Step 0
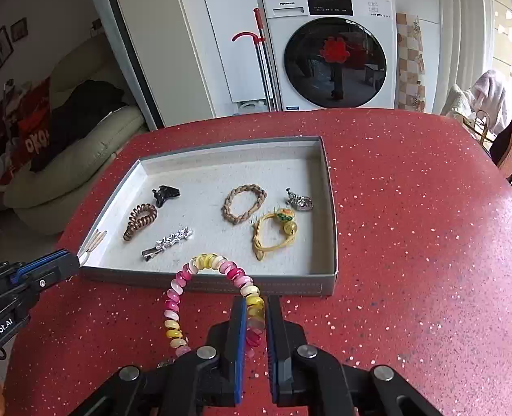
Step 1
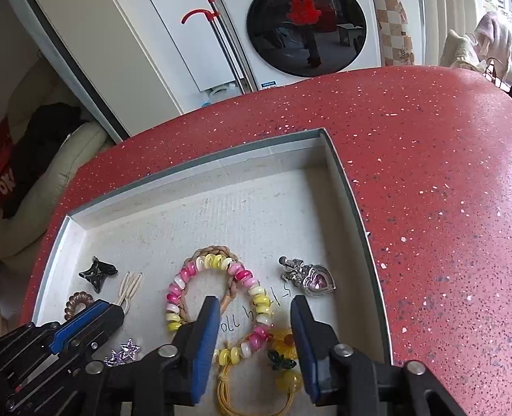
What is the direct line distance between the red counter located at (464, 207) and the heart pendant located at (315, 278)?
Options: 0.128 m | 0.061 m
0.128 m
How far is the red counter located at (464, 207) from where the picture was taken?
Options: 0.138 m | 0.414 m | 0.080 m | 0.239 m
0.138 m
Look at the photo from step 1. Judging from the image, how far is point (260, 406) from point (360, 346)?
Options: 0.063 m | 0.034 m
0.063 m
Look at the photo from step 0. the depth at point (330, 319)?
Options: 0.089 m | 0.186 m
0.186 m
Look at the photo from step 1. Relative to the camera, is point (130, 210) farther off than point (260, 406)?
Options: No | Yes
Yes
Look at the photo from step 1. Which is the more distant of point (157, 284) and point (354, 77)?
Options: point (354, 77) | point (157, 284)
point (354, 77)
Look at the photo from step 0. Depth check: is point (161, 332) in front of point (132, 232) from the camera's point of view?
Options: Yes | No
Yes
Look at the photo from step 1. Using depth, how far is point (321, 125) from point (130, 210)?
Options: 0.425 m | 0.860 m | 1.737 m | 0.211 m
0.211 m
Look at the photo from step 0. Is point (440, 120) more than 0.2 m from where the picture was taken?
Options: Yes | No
Yes
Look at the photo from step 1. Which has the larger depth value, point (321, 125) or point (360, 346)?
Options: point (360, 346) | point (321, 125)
point (321, 125)
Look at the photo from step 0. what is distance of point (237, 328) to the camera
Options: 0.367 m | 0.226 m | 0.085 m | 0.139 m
0.085 m
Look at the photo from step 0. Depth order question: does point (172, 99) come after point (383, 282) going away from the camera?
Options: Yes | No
Yes
